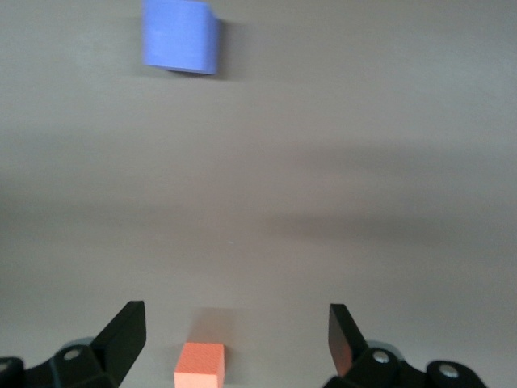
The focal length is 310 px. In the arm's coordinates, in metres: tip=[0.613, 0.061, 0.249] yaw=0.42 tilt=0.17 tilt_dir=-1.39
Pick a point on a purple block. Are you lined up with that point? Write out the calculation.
Purple block: at (180, 35)
Where the gripper would land: (257, 188)
Gap right in the picture ~ -0.071 m
Gap up in the picture ~ 0.170 m
Picture right, in the arm's axes = (cos(yaw), sin(yaw)) = (cos(0.42), sin(0.42)) = (0.913, 0.408)
Picture up, in the arm's axes = (-sin(yaw), cos(yaw)) = (-0.408, 0.913)
Move = gap right * picture right + gap up * picture up = -0.071 * (0.913, 0.408) + 0.170 * (-0.408, 0.913) = (-0.134, 0.126) m
Goal = tip + move = (0.613, 0.061) + (-0.134, 0.126) = (0.479, 0.187) m
Distance to move = sqrt((-0.134)**2 + 0.126**2) = 0.184 m
Lined up (within 0.02 m)? 0.184 >= 0.02, so no
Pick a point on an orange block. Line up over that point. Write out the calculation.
Orange block: at (199, 367)
Where the gripper would land: (257, 188)
Gap right in the picture ~ -0.083 m
Gap up in the picture ~ -0.253 m
Picture right, in the arm's axes = (cos(yaw), sin(yaw)) = (cos(0.42), sin(0.42)) = (0.913, 0.408)
Picture up, in the arm's axes = (-sin(yaw), cos(yaw)) = (-0.408, 0.913)
Move = gap right * picture right + gap up * picture up = -0.083 * (0.913, 0.408) + (-0.253) * (-0.408, 0.913) = (0.027, -0.265) m
Goal = tip + move = (0.613, 0.061) + (0.027, -0.265) = (0.640, -0.204) m
Distance to move = sqrt(0.027**2 + (-0.265)**2) = 0.266 m
Lined up before moving (within 0.02 m)? 0.266 >= 0.02, so no
